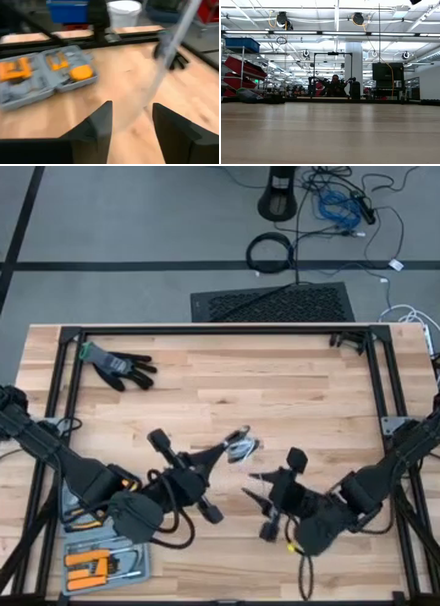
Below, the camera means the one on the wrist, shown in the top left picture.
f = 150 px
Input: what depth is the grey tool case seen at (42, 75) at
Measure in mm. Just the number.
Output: 409
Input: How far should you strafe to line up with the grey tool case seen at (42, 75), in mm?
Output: left 227
